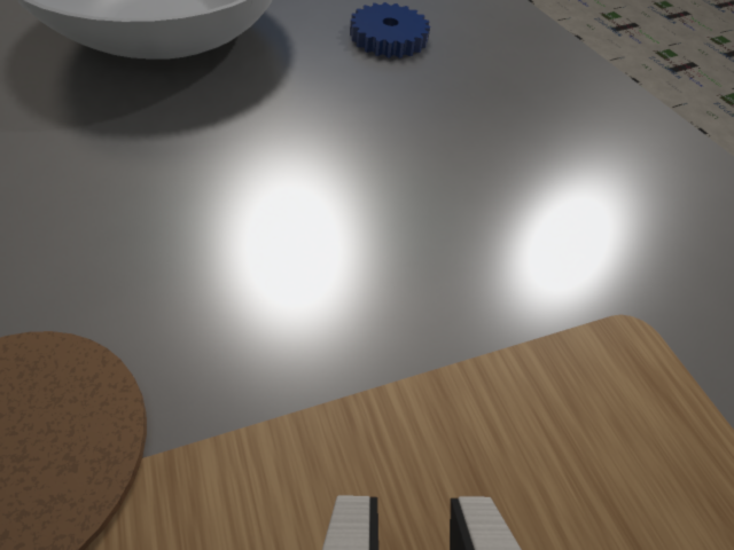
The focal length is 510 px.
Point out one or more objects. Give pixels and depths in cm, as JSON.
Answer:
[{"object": "gear", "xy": [389, 30], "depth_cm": 34.8}, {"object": "coaster", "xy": [64, 439], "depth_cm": 17.7}]

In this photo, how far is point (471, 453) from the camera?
0.621 ft

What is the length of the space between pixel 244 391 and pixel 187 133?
161 mm

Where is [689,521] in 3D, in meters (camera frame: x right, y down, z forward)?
(0.114, 0.087, 0.181)

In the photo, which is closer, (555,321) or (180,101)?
(555,321)

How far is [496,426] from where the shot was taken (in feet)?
0.644

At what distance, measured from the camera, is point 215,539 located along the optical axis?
166 millimetres

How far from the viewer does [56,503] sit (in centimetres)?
16.5

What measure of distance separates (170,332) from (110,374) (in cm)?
2.7

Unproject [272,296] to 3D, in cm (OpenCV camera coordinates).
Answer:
(-4.2, 0.9, 22.5)

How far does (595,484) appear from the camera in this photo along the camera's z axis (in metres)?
0.186

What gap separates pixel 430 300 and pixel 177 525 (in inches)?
5.15

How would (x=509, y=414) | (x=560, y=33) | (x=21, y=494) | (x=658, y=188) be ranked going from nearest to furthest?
1. (x=21, y=494)
2. (x=509, y=414)
3. (x=658, y=188)
4. (x=560, y=33)

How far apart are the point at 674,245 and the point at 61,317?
290mm

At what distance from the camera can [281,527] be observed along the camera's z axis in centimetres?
17.0

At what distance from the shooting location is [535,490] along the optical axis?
0.600 ft

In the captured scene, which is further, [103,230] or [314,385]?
[103,230]

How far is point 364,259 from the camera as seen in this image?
9.48 inches
